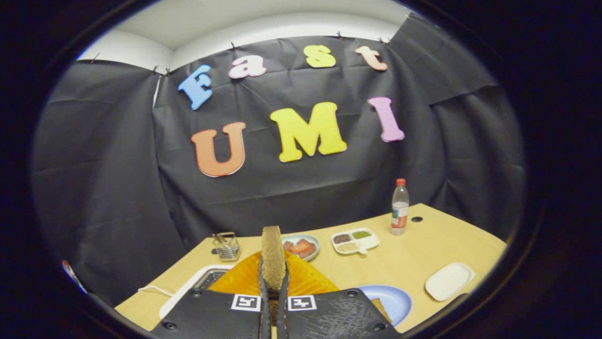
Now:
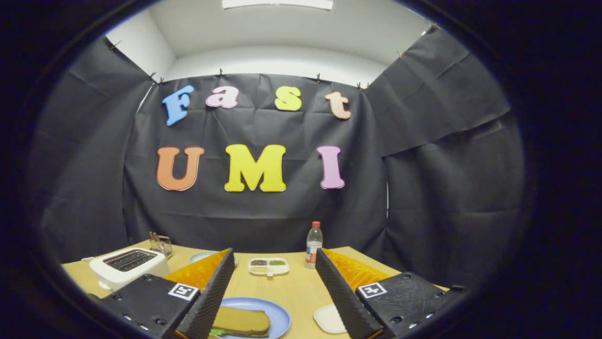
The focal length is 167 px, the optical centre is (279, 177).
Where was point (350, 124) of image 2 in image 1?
[391, 75]
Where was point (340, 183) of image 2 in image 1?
[400, 134]
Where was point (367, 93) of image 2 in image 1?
[392, 46]
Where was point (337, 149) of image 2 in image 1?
[388, 99]
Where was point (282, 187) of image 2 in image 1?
[343, 146]
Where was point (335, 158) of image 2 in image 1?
[389, 109]
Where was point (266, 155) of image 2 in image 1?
[317, 114]
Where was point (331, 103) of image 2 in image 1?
[364, 56]
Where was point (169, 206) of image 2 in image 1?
[221, 194]
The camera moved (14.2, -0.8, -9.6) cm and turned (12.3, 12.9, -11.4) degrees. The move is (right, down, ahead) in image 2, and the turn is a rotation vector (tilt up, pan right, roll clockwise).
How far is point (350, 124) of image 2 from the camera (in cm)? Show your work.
In image 1: (391, 75)
Lens distortion: too large to triangulate
Depth: about 106.3 cm
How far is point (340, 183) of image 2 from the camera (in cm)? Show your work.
In image 1: (400, 134)
Lens distortion: too large to triangulate
Depth: about 100.7 cm
